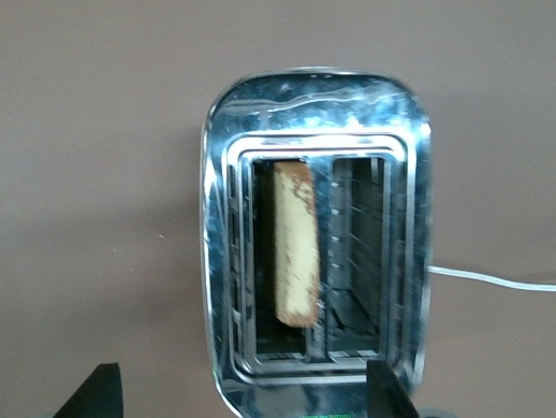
**Question:** Say the depth of pixel 5,133.
**Answer:** 0.432 meters

**Question:** I'd like the distance from the camera to pixel 463,10.
**Answer:** 0.433 meters

**Question:** How far is it from pixel 491,370 over to pixel 5,133?
**Answer:** 0.599 meters

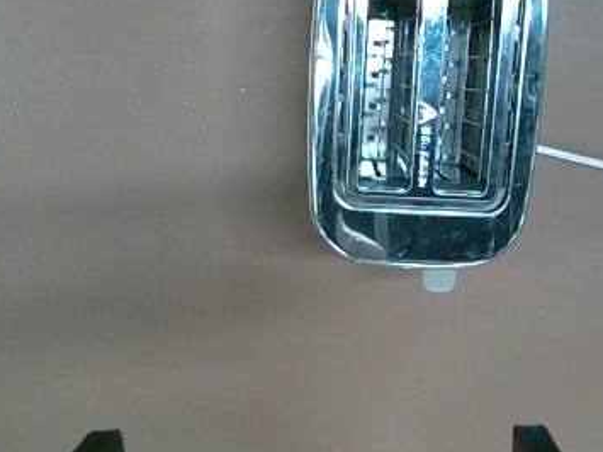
**Question:** Say the depth of pixel 185,401.
**Answer:** 0.681 meters

**Question:** I'd like the distance from the camera to pixel 104,281.
**Answer:** 0.658 meters

**Question:** How far is it from pixel 104,281 over to pixel 483,196?
**Answer:** 0.388 meters

